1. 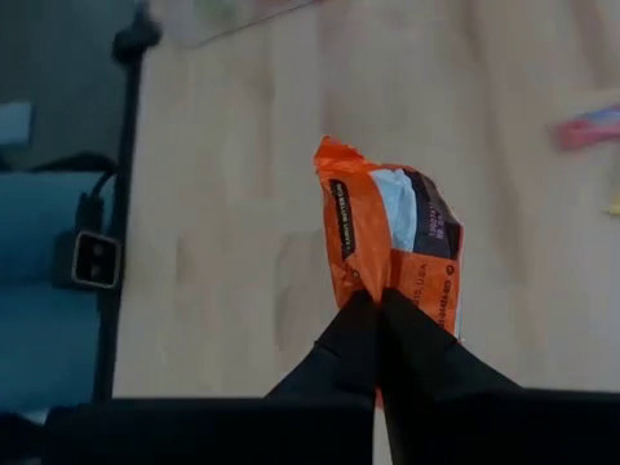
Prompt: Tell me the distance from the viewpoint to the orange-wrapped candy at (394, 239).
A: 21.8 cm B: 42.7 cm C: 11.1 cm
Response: C: 11.1 cm

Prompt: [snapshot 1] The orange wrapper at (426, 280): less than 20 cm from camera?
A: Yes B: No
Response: A: Yes

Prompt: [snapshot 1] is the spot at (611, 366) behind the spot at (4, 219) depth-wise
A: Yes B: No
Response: B: No

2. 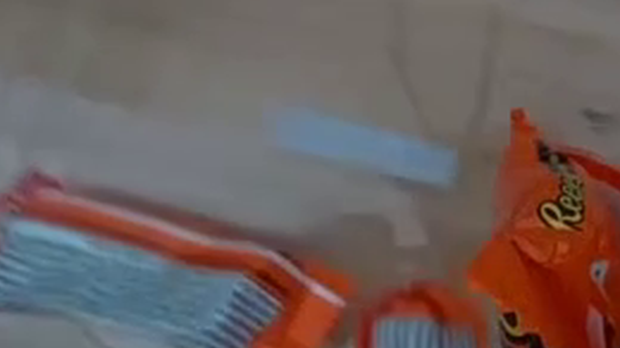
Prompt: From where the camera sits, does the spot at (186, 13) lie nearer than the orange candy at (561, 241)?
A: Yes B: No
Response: B: No

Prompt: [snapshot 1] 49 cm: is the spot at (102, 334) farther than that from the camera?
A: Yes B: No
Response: B: No

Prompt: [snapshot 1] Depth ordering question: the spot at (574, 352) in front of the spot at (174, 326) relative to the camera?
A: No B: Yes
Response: B: Yes

